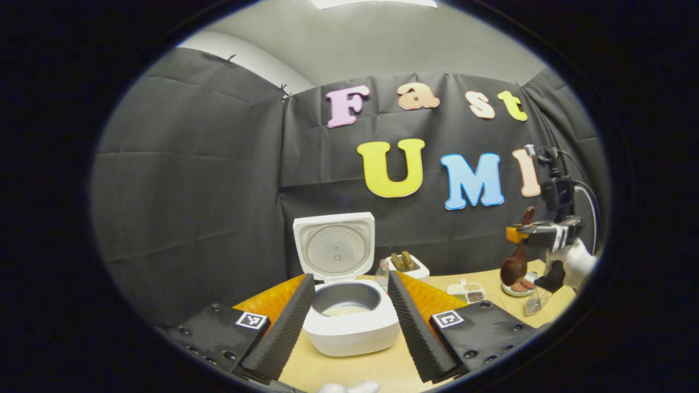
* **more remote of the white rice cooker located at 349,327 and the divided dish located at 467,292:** the divided dish
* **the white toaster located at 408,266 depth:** 60.8 cm
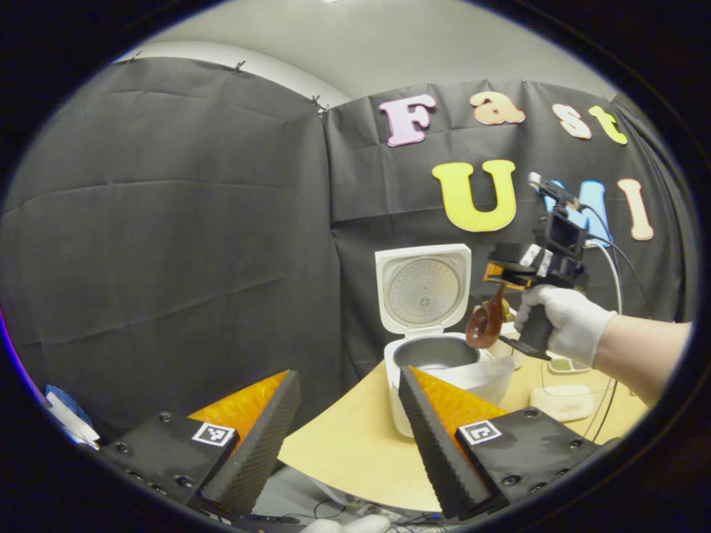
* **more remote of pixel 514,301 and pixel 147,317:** pixel 514,301
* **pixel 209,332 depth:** 63.9 cm
